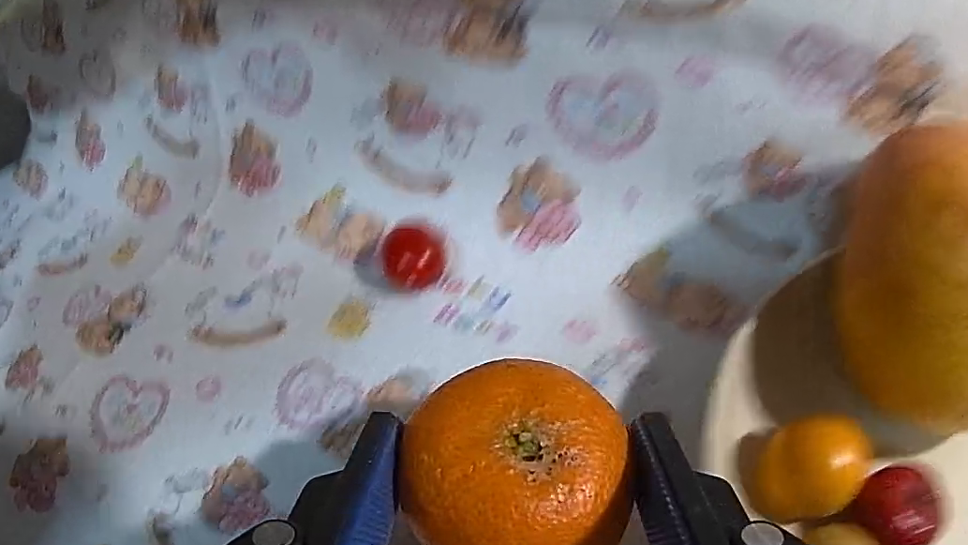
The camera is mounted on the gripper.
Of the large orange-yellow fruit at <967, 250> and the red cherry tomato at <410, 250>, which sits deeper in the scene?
The more distant is the red cherry tomato.
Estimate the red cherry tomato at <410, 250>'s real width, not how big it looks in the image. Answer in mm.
I'd say 22 millimetres.
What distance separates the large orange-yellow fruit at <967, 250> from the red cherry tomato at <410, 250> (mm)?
Best guess: 166 millimetres.
